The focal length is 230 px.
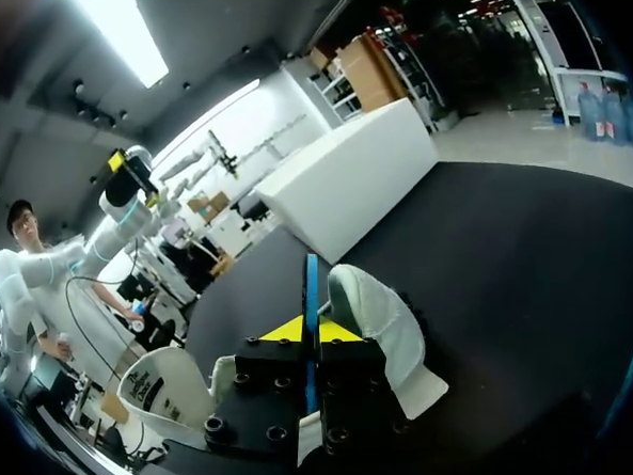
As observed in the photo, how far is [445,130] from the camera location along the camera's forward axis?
8.113 feet

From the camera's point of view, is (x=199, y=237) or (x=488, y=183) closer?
(x=488, y=183)

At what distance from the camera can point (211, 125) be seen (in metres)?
3.912

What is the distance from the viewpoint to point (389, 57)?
2.181 metres

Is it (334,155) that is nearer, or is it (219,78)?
(334,155)

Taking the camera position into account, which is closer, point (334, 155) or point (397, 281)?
point (397, 281)

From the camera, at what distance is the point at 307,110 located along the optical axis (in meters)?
4.423

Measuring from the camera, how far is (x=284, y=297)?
0.364 m

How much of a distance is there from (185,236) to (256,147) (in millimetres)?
2274

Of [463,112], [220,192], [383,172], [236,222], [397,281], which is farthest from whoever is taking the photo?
[220,192]

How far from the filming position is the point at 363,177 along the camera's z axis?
0.332 meters

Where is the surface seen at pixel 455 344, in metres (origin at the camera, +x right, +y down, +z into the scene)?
(0.115, 0.088, 0.146)

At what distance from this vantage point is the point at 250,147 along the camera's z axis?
4.267 m

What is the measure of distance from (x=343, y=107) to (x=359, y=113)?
2.022 ft

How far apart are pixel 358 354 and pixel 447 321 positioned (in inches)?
5.42

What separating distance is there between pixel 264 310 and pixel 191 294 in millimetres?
1926

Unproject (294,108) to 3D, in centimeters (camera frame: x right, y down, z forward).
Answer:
(-47.3, -280.5, 432.9)

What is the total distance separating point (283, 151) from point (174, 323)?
3.845 metres

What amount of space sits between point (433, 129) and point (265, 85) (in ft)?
11.619

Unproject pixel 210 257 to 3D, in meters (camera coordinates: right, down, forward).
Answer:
(-2.097, 0.406, 4.141)

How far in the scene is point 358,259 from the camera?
32.3 cm

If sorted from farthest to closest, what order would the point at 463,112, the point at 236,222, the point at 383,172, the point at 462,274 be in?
the point at 236,222 → the point at 463,112 → the point at 383,172 → the point at 462,274

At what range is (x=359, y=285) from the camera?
111 mm
